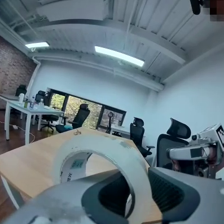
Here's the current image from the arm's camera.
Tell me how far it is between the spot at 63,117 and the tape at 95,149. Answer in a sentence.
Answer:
I get 2.29m.
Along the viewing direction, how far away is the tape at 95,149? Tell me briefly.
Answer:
Maybe 0.08m.
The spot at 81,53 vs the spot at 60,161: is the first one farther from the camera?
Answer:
yep
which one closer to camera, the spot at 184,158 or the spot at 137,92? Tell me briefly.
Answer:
Closer: the spot at 184,158
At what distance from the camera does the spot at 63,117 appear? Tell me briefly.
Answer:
Maybe 2.05m.
